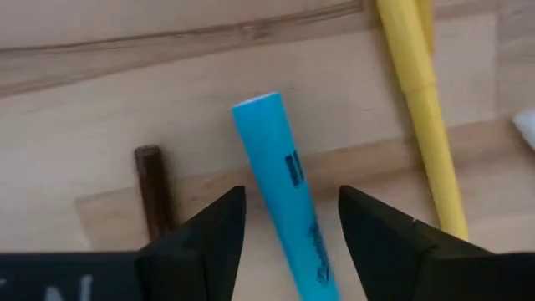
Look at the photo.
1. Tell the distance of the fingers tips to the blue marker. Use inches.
0.6 in
